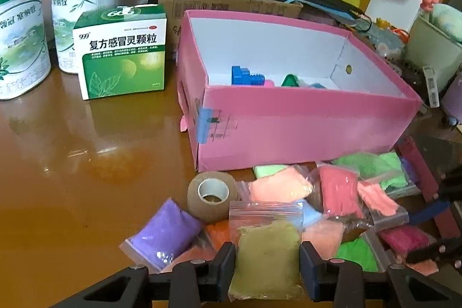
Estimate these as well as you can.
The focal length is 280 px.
Question: How wide does the brown tape roll at x=212, y=190 measure?
1: 101 millimeters
2: 47 millimeters
Answer: 2

Question: Depth reading at the pink box at x=237, y=126?
1: 256 millimeters
2: 2090 millimeters
3: 1037 millimeters
4: 515 millimeters
Answer: 1

Question: Calculate the distance from the brown tape roll at x=212, y=190 to the pink box at x=237, y=126.
1: 39 millimeters
2: 65 millimeters
Answer: 2

